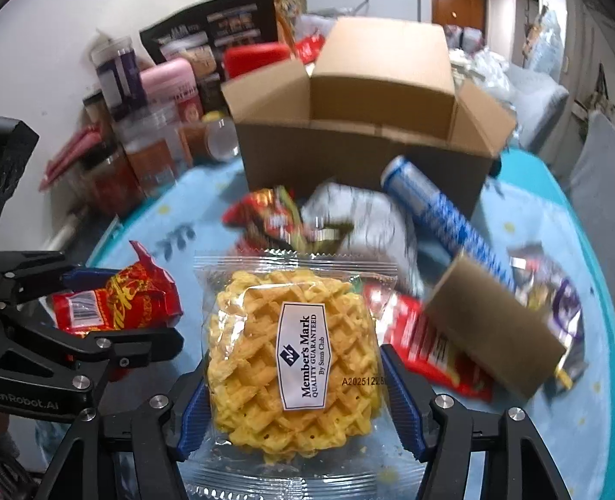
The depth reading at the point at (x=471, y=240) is 16.3 centimetres.
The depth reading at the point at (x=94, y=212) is 28.1 centimetres.
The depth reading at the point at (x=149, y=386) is 14.7 centimetres.
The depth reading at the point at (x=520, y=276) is 16.2 centimetres.
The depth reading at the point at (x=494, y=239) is 22.3 centimetres.
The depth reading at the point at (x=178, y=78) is 31.7 centimetres.
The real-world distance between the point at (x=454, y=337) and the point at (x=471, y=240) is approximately 7.1 centimetres.
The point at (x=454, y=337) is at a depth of 13.6 centimetres.
